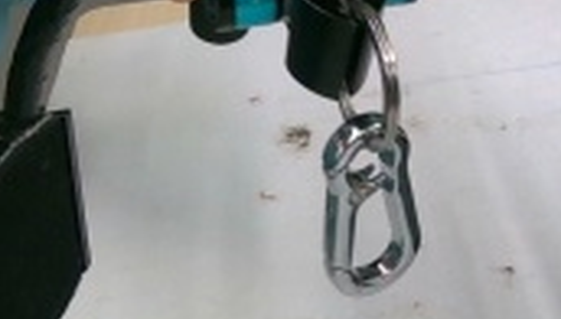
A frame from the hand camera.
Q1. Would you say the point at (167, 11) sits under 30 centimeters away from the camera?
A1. no

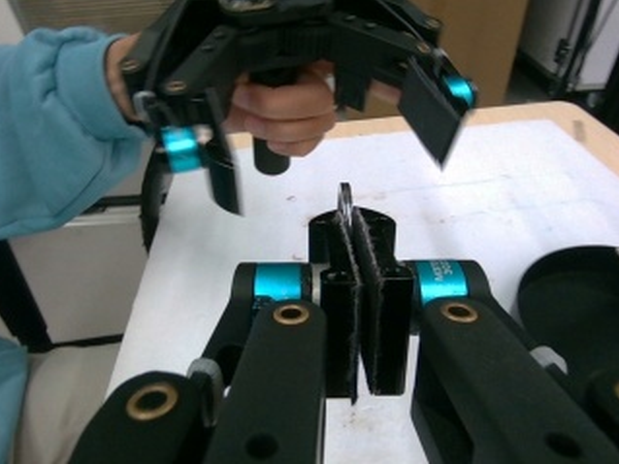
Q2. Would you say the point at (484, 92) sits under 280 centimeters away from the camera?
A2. yes

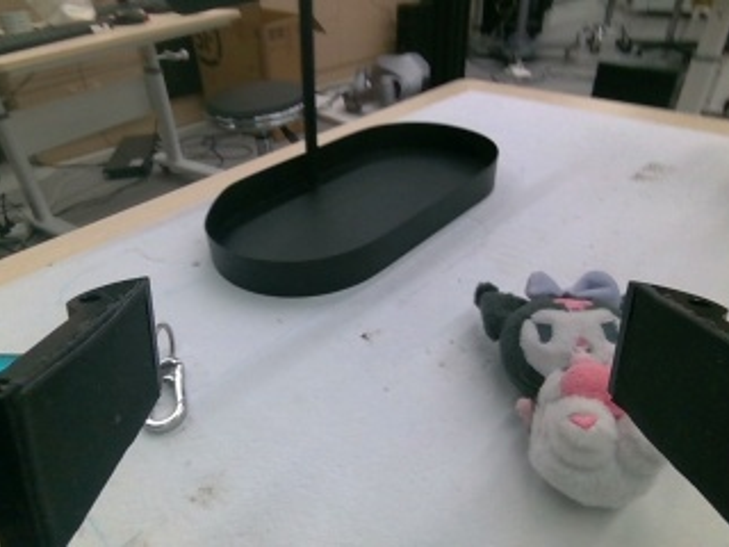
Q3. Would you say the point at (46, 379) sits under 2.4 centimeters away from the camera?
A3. no

